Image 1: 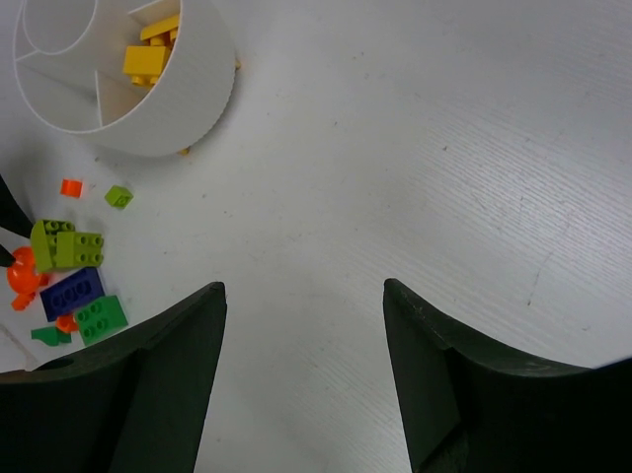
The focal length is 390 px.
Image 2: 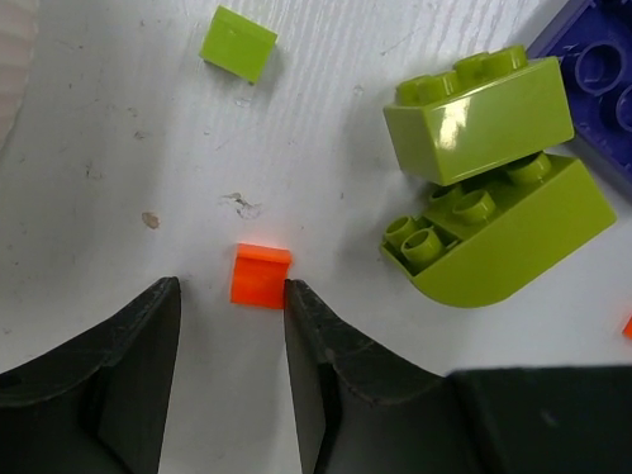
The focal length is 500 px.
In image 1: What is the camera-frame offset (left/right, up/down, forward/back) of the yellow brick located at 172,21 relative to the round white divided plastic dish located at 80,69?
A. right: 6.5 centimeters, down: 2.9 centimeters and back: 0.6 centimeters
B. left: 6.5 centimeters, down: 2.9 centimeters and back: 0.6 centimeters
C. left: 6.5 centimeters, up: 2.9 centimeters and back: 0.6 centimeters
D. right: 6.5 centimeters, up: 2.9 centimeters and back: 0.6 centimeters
D.
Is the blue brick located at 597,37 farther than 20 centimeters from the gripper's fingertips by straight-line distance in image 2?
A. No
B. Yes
A.
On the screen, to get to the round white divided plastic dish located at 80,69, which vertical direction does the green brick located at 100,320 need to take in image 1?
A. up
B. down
A.
